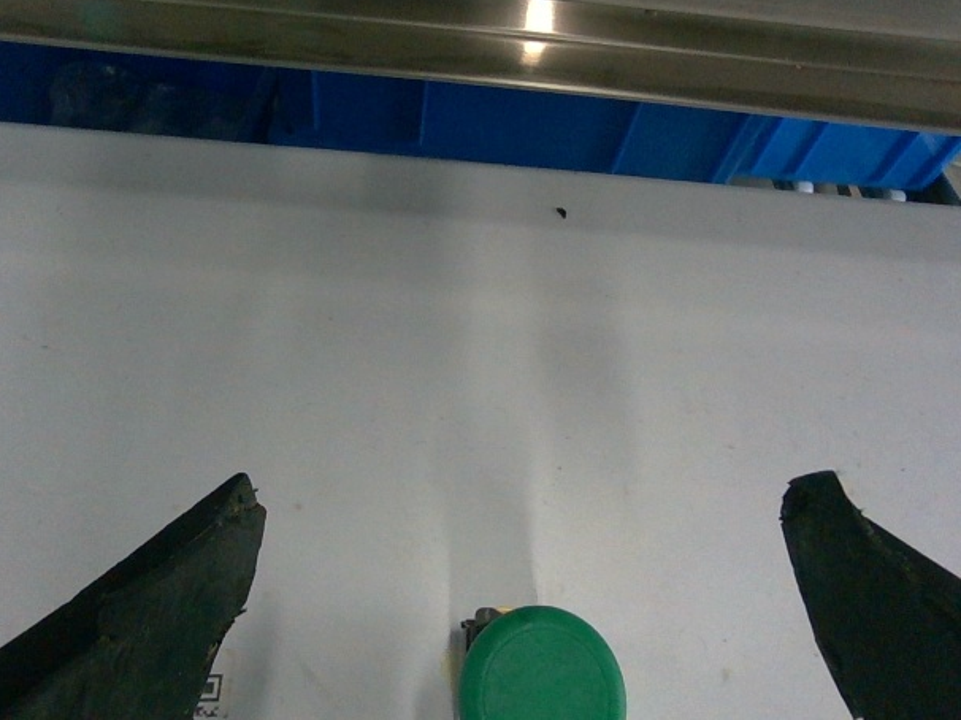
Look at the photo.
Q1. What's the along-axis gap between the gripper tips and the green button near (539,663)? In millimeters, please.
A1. 9 millimeters

